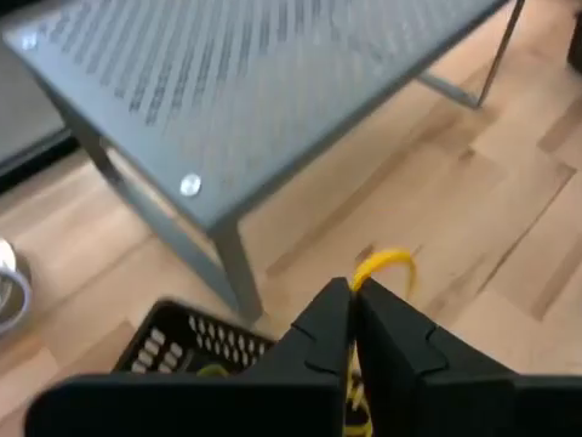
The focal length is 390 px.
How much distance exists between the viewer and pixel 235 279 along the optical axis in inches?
8.83

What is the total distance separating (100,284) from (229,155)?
188 mm

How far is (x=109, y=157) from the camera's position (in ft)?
1.283

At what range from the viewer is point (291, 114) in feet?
0.678

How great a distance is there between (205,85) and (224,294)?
15.2 cm

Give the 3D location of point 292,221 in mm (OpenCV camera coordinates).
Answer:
(2, 3, 332)

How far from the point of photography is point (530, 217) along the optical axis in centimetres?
31.5

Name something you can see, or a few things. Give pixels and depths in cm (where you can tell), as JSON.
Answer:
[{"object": "black basket", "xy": [187, 340], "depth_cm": 26.1}, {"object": "yellow rubber band", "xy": [389, 262]}]

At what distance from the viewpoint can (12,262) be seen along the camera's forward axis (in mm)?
313

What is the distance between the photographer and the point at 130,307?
301mm

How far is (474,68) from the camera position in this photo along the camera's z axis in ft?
1.388

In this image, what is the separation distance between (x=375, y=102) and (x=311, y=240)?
0.137 meters

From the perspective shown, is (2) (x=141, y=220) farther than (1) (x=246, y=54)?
Yes

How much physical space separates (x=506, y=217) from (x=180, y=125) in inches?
10.48

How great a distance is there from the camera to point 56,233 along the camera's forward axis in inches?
13.53

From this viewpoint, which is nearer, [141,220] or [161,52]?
[161,52]

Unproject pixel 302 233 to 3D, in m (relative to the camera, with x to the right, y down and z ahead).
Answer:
(0.010, 0.013, 0.324)

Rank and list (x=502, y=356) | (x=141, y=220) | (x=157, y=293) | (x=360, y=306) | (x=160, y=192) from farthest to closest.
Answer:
(x=141, y=220) → (x=157, y=293) → (x=502, y=356) → (x=160, y=192) → (x=360, y=306)
